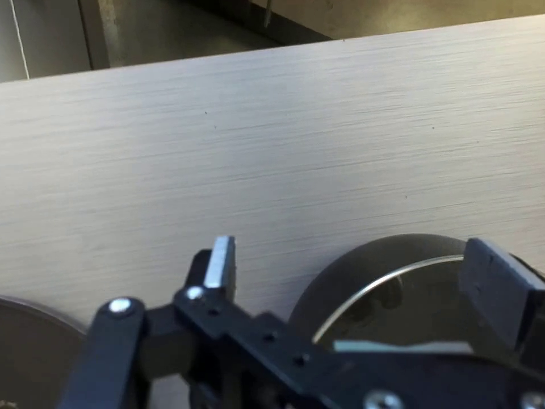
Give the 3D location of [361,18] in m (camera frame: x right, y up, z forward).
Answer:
(0.287, 0.601, 1.350)

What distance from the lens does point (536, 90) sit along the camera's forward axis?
393mm

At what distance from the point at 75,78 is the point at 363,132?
0.855 feet

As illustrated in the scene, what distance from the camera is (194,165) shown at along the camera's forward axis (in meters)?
0.378

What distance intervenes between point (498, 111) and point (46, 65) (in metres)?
0.862

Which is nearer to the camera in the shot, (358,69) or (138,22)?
(358,69)

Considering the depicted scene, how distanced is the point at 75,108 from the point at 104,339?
0.321 metres

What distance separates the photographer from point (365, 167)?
39.1 centimetres

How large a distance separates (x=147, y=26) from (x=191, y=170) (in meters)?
1.121

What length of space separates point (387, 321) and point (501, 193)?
167 millimetres

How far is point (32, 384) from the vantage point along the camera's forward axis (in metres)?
0.397

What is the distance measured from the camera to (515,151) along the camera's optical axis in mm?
400

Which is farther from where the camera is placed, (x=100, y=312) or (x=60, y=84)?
(x=60, y=84)

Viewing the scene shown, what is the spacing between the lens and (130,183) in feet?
1.236

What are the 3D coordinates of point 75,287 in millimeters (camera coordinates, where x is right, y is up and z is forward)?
(-184, -77, 388)

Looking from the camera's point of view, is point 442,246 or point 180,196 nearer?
point 442,246

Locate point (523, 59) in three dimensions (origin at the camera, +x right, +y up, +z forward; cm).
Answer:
(23.2, 13.4, 38.8)

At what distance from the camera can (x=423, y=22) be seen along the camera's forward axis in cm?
136.1

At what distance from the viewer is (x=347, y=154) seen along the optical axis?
0.387m

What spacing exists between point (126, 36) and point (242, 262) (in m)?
1.169

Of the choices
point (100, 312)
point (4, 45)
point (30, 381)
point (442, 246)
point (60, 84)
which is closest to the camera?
point (100, 312)

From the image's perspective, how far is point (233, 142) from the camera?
1.241ft

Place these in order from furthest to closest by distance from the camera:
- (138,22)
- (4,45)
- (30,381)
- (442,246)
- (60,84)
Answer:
(138,22) > (4,45) > (30,381) > (60,84) > (442,246)
